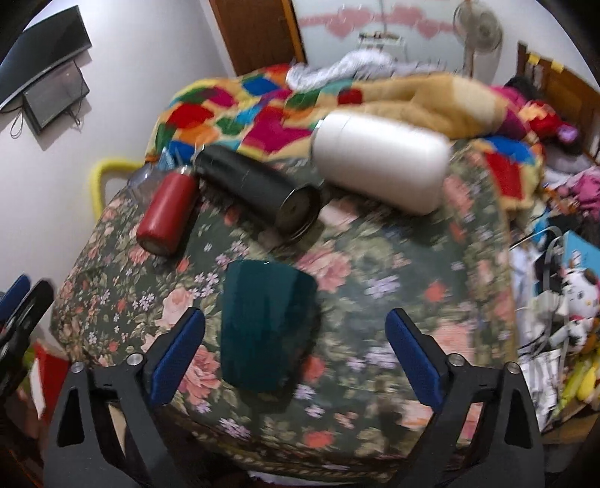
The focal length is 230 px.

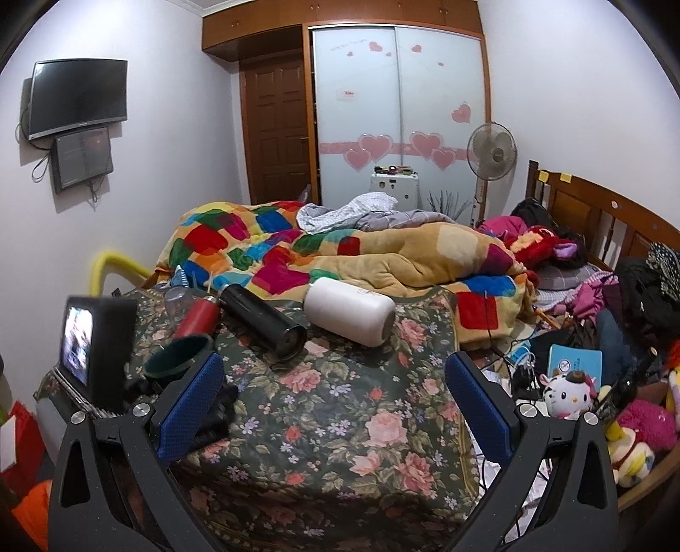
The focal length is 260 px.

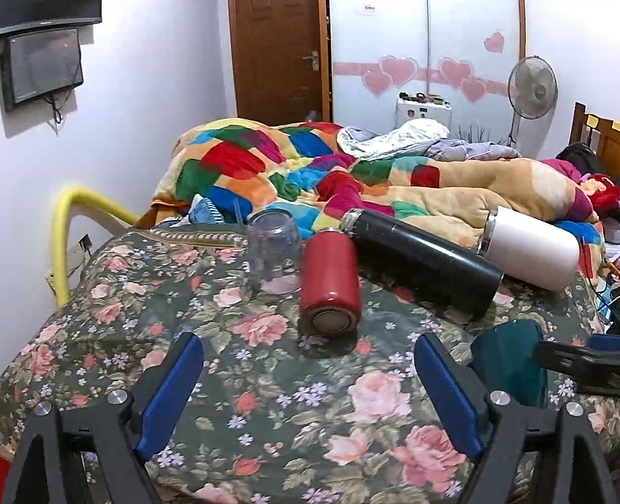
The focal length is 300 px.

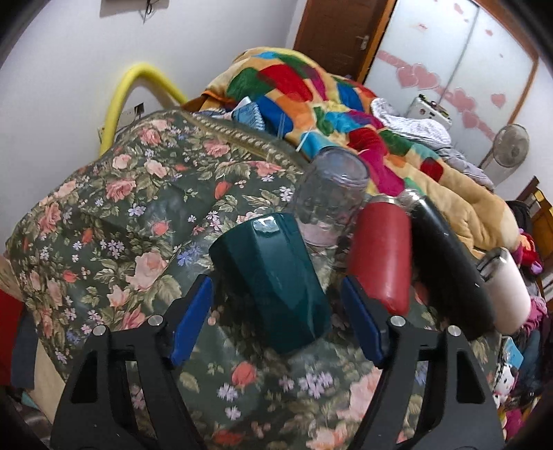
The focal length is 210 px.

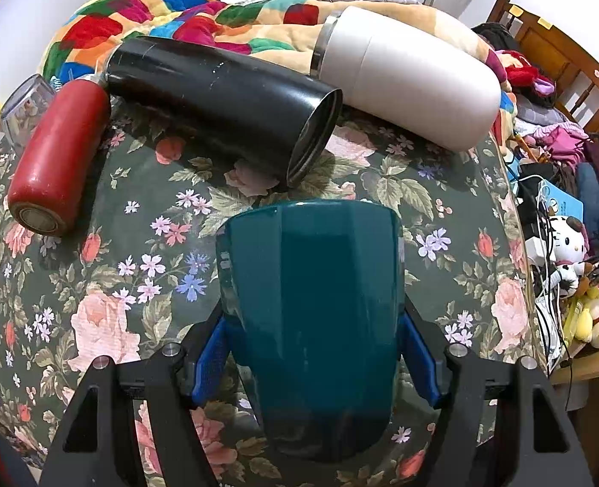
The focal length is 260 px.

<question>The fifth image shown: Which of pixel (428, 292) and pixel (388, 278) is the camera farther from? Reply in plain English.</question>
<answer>Looks like pixel (428, 292).</answer>
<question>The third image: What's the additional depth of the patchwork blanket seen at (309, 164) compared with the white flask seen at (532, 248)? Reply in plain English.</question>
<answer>By about 63.1 centimeters.</answer>
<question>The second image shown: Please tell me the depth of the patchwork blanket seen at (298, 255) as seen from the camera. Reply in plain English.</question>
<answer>Somewhere near 90.8 centimeters.</answer>
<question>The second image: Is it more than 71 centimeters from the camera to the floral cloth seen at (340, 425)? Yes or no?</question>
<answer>No</answer>
